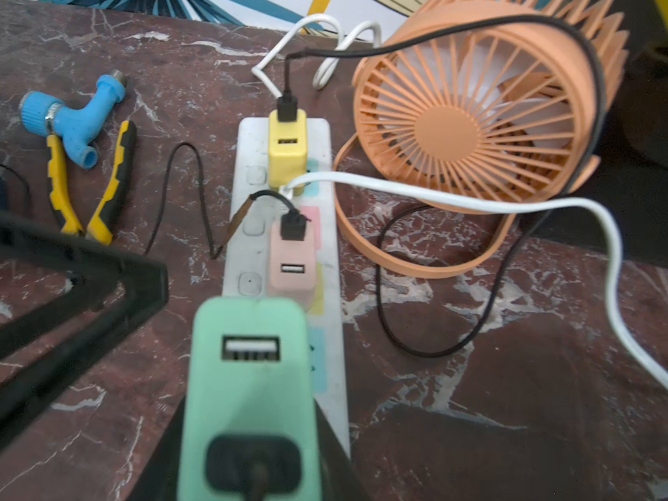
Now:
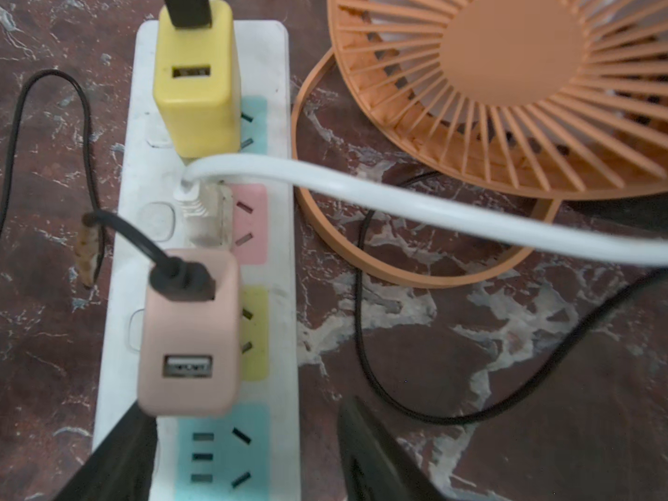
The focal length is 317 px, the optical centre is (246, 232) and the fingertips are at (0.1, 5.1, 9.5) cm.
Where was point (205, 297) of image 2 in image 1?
[300, 237]
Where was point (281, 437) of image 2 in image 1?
[332, 349]
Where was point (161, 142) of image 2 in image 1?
[256, 181]
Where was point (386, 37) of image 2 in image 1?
[387, 127]
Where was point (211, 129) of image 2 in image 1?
[295, 171]
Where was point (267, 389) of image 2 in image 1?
[324, 320]
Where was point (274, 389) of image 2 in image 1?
[328, 321]
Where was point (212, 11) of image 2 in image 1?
[297, 113]
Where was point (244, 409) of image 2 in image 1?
[310, 330]
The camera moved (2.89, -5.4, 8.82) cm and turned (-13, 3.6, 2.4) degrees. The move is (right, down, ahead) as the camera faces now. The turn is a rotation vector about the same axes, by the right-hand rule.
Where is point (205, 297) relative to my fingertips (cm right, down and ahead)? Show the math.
Match in image 1: (300, 237)
Lens distortion: small
With the camera's turn undone = (300, 237) rotated by (13, -3.6, -2.4) degrees = (279, 162)
Disparity in y = 162 - 297 = -135 px
Pixels from centre = 162 - 232 = -70 px
Depth = (focal length × move down - pixels from centre × move ahead) / disparity = (317 × (-5.4) - (-70) × 8.82) / (-135) = (-1711.8 - (-617.4)) / (-135) = -1094.4 / (-135) = 8.1 cm
Right of the camera ≈ -1.1 cm
Down from the camera ≈ 1.5 cm
From the fingertips = (right, down, depth) - fingertips = (-1.1, 1.5, 8.1) - (0.1, 5.1, 9.5) = (-1.2, -3.6, -1.4) cm
Is that point where the fingertips would close? no
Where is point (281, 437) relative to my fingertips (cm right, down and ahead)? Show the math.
Match in image 1: (332, 349)
Lens distortion: small
With the camera's turn undone = (332, 349) rotated by (13, -3.6, -2.4) degrees = (310, 268)
Disparity in y = 268 - 437 = -169 px
Pixels from centre = 268 - 232 = 36 px
Depth = (focal length × move down - pixels from centre × move ahead) / disparity = (317 × (-5.4) - 36 × 8.82) / (-169) = (-1711.8 - 317.52) / (-169) = -2029.32 / (-169) = 12.0 cm
Right of the camera ≈ 1.3 cm
Down from the camera ≈ 7.3 cm
From the fingertips = (right, down, depth) - fingertips = (1.3, 7.3, 12.0) - (0.1, 5.1, 9.5) = (1.2, 2.2, 2.5) cm
Is that point where the fingertips would close? no
